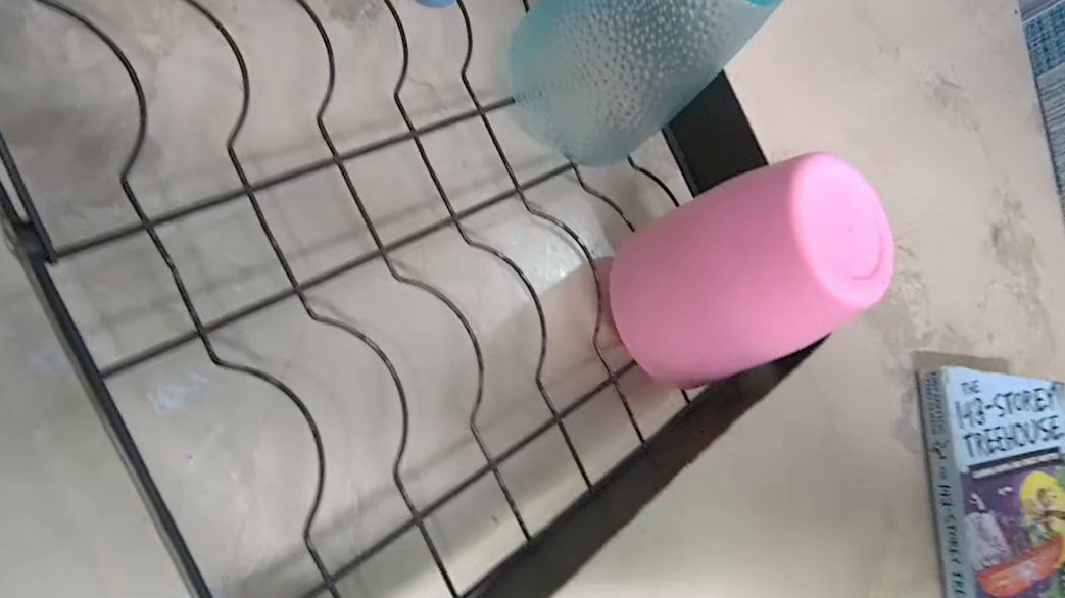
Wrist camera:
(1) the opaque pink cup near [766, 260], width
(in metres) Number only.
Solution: 0.072
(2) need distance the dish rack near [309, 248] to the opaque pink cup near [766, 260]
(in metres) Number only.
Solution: 0.172
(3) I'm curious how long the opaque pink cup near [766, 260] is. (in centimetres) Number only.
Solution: 12.2
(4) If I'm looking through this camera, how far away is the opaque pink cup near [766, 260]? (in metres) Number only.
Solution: 0.258
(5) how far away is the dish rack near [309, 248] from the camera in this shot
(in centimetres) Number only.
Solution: 26.1
